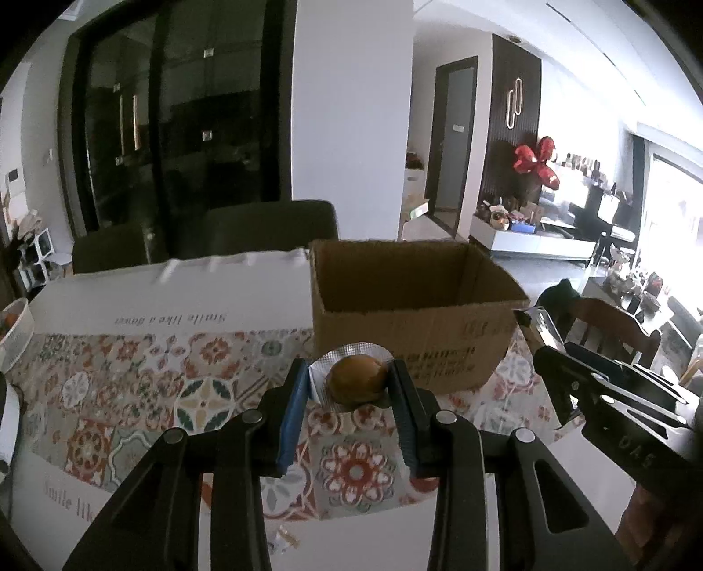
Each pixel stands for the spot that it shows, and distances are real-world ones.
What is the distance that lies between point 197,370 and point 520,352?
0.51 meters

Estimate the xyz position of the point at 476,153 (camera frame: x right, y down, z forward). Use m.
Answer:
(1.224, -1.389, 2.091)

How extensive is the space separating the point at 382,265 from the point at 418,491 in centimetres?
27.8

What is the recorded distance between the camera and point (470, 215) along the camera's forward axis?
2.41 metres

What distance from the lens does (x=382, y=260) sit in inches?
13.78

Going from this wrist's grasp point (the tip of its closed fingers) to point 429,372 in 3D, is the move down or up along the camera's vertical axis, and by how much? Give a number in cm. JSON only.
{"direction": "down", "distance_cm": 4.6}

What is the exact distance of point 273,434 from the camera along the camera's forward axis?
72 millimetres

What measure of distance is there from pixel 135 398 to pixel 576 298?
0.82 m

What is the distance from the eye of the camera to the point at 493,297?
317 millimetres

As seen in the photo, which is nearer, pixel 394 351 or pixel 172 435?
pixel 172 435

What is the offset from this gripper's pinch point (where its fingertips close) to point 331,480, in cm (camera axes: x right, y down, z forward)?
(-1.6, 14.9, 9.8)

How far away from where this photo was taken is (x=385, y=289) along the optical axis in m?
0.38

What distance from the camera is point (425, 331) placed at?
0.783 feet

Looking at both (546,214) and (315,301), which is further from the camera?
(546,214)

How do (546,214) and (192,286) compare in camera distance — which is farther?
(546,214)

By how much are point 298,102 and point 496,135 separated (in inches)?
73.95

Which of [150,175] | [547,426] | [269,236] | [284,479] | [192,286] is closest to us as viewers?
[284,479]

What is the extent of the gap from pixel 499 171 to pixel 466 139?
1.05 meters

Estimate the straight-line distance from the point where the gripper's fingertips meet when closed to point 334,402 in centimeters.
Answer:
2.1

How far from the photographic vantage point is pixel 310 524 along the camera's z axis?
0.613 ft

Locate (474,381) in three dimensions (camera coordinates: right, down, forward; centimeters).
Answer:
(16.4, 10.7, 31.4)

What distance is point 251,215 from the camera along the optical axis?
636mm

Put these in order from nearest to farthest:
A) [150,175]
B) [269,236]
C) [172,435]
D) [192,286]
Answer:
[172,435] → [192,286] → [269,236] → [150,175]

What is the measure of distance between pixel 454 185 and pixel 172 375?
3519 millimetres

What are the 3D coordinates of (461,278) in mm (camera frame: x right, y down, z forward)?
(172, -31, 386)

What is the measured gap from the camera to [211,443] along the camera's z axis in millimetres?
69

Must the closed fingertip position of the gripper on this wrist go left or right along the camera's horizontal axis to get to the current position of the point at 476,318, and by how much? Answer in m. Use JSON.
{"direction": "right", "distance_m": 0.123}
